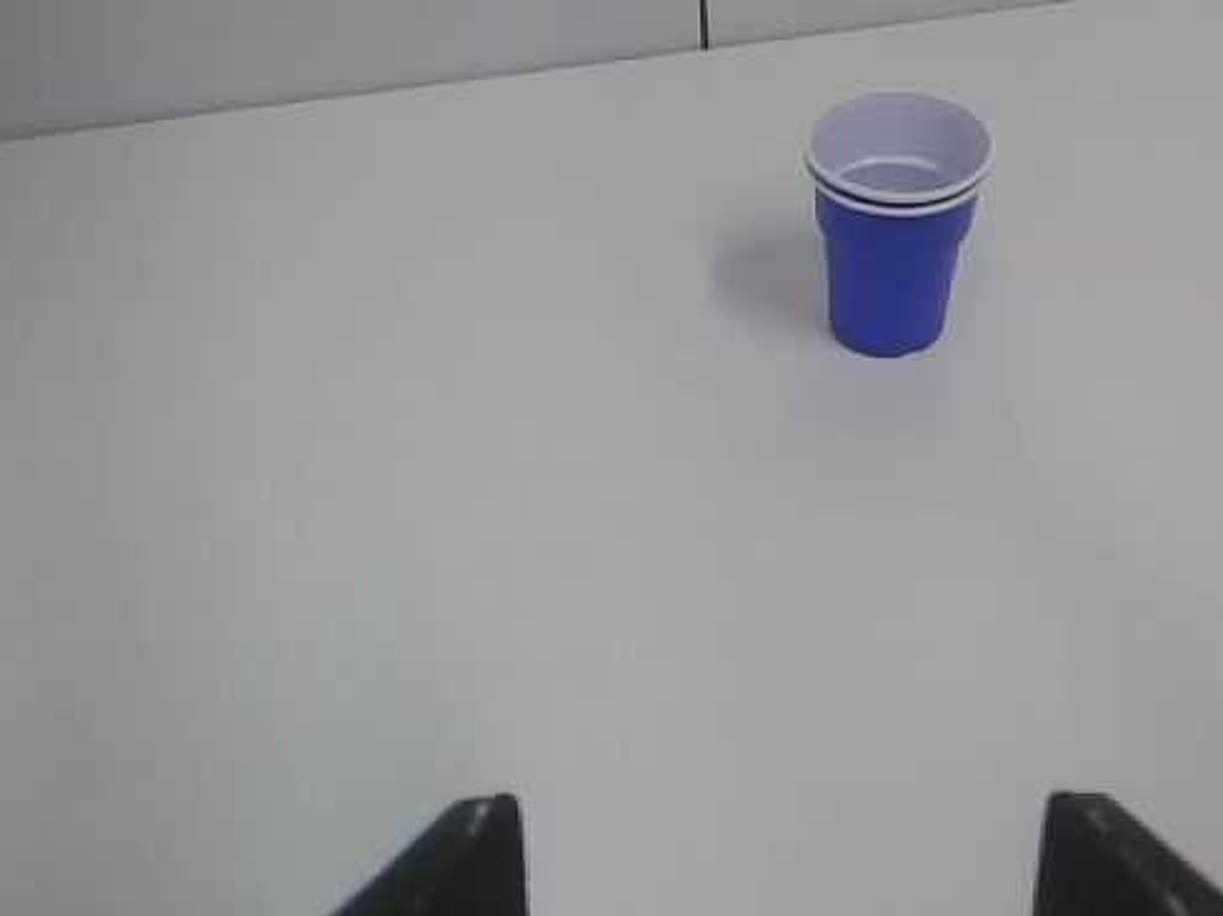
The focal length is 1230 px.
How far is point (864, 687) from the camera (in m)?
0.421
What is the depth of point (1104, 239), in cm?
57.1
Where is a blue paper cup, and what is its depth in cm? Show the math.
Pixel: (896, 161)
Opposite edges: (845, 343), (915, 94)
Span in the image = √((915 − 845)² + (343 − 94)²) = 259 px
Actual span ≈ 10.2 cm
Depth = focal length × actual span ÷ span in the image = 1230 × 10.2 ÷ 259 = 48.4 cm
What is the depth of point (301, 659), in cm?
43.2
